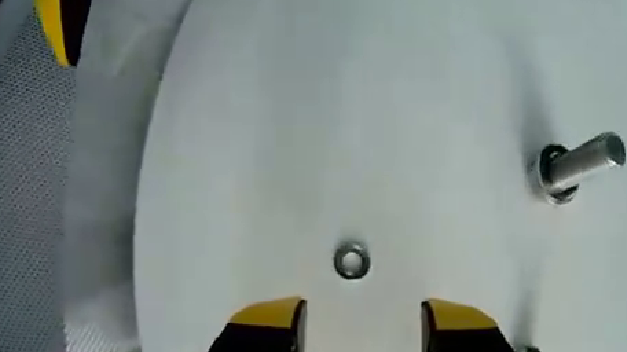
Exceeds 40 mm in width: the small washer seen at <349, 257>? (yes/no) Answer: No
